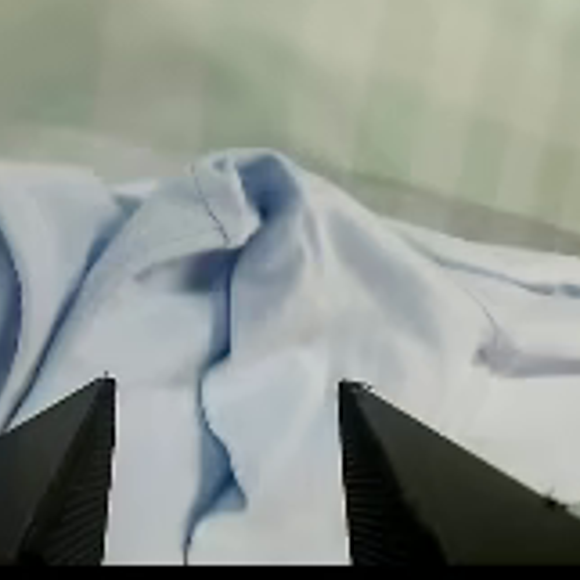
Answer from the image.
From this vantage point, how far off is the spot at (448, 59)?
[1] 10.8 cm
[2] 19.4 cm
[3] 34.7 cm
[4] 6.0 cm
[3] 34.7 cm
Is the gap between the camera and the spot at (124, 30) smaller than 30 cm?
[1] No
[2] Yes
[2] Yes
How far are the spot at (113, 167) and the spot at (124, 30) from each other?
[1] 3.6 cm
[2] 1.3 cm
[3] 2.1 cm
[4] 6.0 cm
[1] 3.6 cm
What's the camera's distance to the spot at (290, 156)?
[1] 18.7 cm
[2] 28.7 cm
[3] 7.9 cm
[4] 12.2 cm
[2] 28.7 cm
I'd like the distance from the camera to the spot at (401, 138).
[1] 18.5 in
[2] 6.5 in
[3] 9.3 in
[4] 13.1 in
[4] 13.1 in
